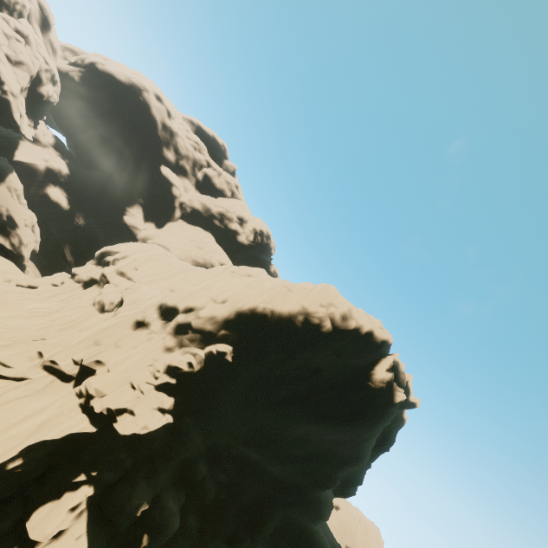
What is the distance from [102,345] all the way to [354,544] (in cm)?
9804

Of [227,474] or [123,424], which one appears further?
[227,474]

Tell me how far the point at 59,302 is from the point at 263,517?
31.4 m

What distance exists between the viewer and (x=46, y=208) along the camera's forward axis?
7028cm

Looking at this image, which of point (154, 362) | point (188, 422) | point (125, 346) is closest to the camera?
point (188, 422)

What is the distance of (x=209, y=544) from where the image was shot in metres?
20.4

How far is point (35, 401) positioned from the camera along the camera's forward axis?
15.5 metres

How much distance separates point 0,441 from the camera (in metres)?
12.6

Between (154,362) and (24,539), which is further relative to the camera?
(154,362)

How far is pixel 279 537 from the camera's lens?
85.3 feet

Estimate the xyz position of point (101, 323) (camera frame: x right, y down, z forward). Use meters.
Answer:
(-15.54, 4.46, 24.93)

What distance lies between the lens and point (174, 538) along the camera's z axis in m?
18.8

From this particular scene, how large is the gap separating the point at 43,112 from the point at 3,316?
57.4 metres

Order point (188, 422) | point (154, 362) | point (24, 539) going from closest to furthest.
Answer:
point (24, 539) < point (188, 422) < point (154, 362)

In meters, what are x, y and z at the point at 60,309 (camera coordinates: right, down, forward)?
(-21.42, 3.56, 27.67)

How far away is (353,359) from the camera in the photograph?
80.1 ft

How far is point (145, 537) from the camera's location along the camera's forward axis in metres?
16.1

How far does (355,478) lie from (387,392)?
21399mm

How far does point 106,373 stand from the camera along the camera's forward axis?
19032mm

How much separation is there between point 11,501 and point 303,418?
1713 cm

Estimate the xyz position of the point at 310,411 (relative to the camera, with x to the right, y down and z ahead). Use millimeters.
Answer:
(2795, 10555, 21228)

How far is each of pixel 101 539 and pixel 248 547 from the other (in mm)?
13286

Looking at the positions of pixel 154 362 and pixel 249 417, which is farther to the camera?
pixel 249 417
